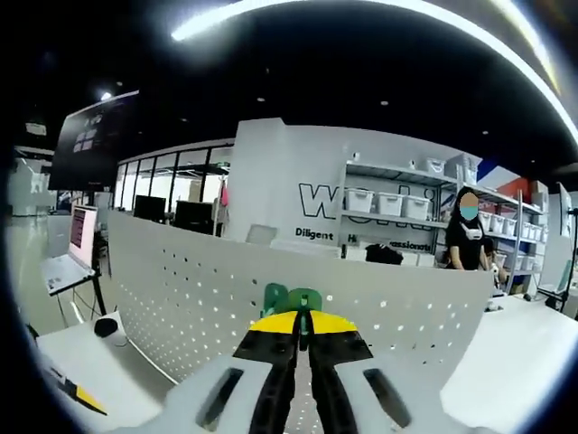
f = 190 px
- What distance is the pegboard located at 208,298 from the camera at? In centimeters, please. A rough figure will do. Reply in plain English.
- The pegboard located at 208,298 sits 20 centimeters from the camera.
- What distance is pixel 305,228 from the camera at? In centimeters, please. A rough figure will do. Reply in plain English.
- Pixel 305,228 sits 267 centimeters from the camera.
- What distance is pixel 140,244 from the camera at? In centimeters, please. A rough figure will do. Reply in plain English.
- Pixel 140,244 sits 24 centimeters from the camera.
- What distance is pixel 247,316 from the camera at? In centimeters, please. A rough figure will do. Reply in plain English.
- Pixel 247,316 sits 19 centimeters from the camera.
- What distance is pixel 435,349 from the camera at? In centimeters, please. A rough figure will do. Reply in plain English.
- Pixel 435,349 sits 14 centimeters from the camera.
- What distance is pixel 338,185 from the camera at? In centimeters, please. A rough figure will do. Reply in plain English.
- Pixel 338,185 sits 259 centimeters from the camera.
